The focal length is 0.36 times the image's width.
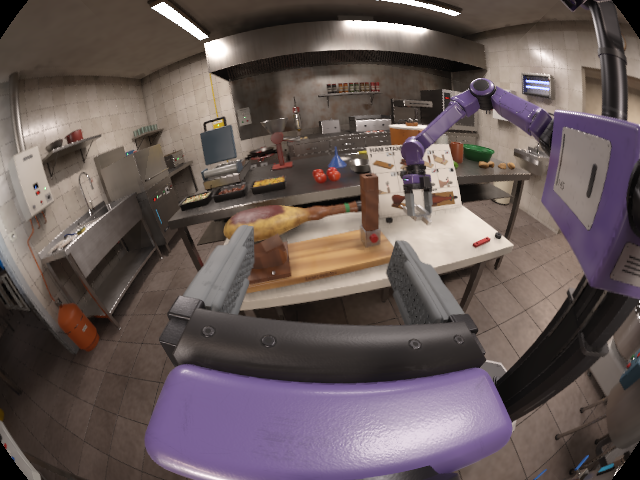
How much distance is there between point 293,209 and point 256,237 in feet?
0.585

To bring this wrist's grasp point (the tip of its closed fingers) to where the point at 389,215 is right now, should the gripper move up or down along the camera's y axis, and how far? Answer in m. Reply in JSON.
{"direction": "up", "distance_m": 0.106}

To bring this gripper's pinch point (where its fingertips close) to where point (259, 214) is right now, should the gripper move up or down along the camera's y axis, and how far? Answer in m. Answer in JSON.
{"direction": "up", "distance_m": 0.102}

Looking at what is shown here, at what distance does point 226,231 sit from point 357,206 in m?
0.509

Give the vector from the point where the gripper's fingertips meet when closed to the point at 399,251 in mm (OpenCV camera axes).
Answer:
(49, 0, -12)

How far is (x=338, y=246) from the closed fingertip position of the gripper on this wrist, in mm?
558

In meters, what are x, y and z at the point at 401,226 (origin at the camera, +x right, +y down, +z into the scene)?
(0.308, -0.051, 0.822)

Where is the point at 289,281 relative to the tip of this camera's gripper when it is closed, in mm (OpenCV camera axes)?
(-86, 106, 457)

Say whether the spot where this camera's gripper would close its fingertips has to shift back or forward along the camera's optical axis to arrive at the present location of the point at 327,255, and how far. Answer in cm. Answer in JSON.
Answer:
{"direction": "forward", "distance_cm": 52.2}

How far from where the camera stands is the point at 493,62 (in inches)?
75.40

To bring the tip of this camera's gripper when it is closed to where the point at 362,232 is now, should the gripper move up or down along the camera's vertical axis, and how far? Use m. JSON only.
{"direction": "up", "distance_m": 0.030}

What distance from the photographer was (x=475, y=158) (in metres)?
1.280

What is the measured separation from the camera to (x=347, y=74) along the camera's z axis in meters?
2.908

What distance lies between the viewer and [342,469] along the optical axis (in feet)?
0.091

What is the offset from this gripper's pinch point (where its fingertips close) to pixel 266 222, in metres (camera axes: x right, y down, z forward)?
(-0.193, -0.070, 0.641)

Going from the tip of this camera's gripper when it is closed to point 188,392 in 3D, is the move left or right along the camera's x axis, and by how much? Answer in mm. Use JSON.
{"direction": "left", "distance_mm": 33}

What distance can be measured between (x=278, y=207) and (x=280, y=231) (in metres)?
0.103

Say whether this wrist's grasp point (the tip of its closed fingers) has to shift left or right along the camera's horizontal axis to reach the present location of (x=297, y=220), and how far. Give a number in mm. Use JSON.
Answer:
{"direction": "left", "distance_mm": 86}

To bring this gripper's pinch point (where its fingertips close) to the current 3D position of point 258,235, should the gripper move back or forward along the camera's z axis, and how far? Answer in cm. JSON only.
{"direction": "forward", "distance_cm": 63.0}

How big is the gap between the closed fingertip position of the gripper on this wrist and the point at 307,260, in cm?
51.7
